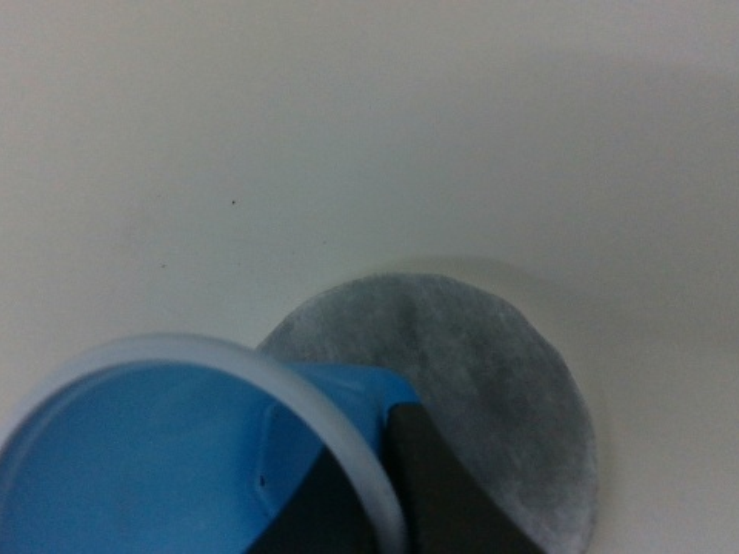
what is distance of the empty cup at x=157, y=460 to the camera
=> Maybe 156 millimeters.
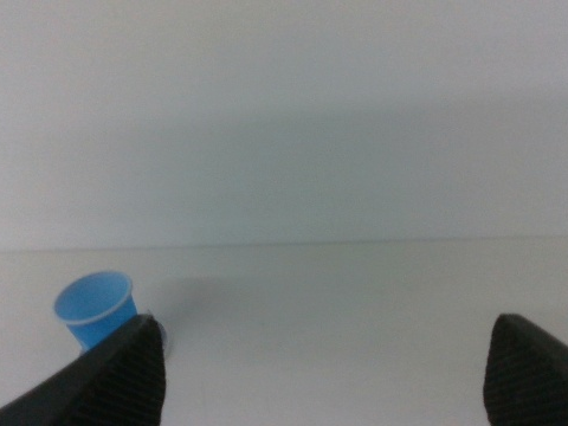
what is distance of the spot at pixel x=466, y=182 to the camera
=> Maybe 590 millimeters.
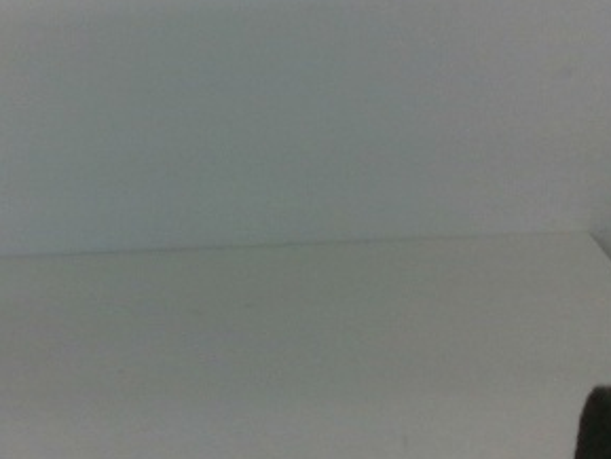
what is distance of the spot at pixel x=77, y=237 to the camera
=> Maybe 660 millimeters.
